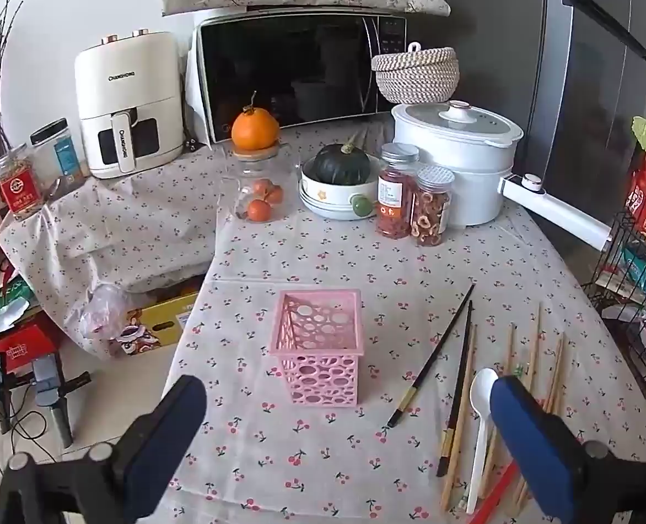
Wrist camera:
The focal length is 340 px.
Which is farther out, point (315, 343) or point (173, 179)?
point (173, 179)
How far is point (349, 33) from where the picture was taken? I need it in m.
about 0.586 m
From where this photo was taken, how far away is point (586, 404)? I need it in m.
about 0.278 m
